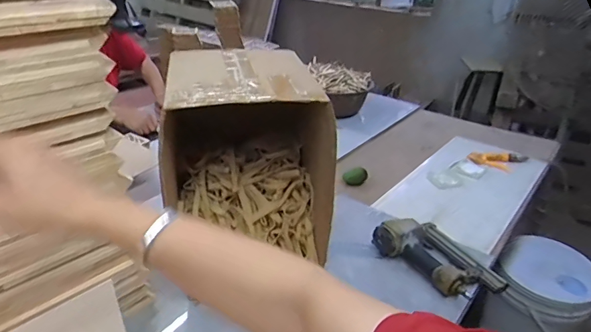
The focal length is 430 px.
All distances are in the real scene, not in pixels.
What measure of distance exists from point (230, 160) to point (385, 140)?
742mm

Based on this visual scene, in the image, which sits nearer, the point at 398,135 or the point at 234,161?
the point at 234,161

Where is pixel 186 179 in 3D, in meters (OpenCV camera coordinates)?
(-0.206, 0.025, 0.819)

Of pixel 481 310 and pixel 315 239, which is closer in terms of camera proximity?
pixel 315 239

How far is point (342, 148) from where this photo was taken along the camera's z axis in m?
1.45

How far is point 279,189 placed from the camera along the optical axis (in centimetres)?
81.8

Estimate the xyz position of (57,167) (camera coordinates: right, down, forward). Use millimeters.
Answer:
(-222, 1, 404)

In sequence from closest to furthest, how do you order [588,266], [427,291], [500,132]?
[427,291] < [588,266] < [500,132]

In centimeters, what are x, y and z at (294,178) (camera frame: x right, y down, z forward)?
(-0.2, 2.4, 82.4)

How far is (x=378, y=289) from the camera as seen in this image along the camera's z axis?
2.711 ft

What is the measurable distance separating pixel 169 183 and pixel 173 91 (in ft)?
0.48

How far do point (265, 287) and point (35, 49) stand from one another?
0.38 meters

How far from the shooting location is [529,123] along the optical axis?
223.3 centimetres

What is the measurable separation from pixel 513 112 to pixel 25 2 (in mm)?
2339

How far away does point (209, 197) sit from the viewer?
0.82 metres

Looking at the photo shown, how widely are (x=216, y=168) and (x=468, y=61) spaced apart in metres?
1.85

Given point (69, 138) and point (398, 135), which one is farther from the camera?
point (398, 135)

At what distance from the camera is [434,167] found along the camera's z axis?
1.22m

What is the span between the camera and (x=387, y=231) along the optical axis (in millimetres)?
882

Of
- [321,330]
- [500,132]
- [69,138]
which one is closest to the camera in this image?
[321,330]

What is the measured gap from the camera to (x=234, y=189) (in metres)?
0.80

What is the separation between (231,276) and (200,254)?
3.4 centimetres

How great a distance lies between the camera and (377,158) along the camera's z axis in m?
1.43
